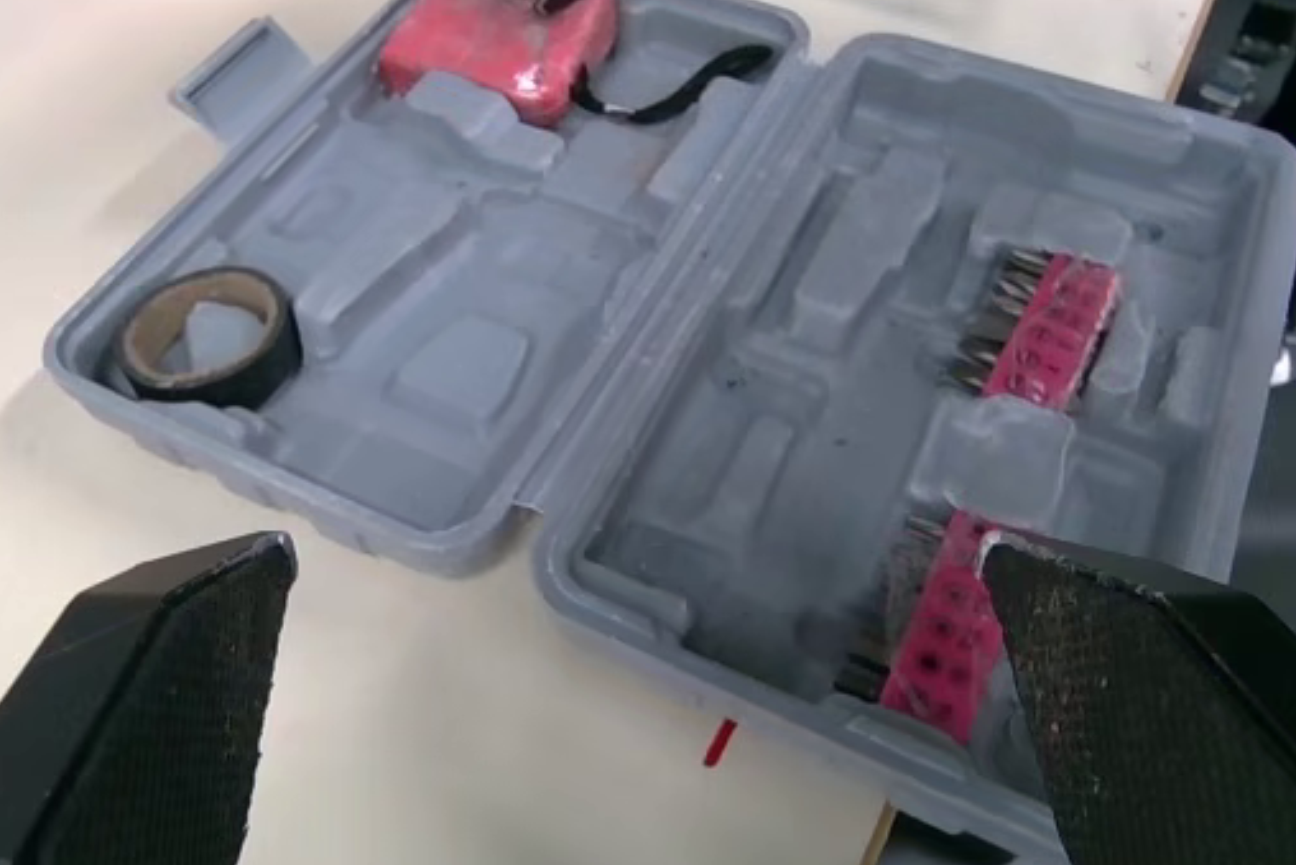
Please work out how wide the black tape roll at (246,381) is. 0.043m
